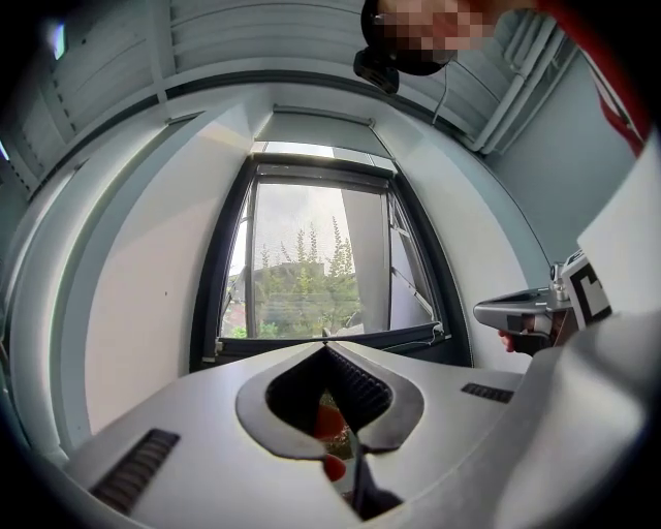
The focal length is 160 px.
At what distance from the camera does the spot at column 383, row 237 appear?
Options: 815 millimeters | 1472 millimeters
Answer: 815 millimeters
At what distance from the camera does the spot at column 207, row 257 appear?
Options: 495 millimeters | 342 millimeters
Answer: 342 millimeters
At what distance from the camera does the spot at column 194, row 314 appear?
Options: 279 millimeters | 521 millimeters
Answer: 279 millimeters
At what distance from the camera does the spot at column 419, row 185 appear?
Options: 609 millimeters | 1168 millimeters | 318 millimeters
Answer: 609 millimeters
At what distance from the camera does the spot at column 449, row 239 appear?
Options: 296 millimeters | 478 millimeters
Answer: 478 millimeters
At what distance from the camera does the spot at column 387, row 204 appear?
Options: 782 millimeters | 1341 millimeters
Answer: 782 millimeters
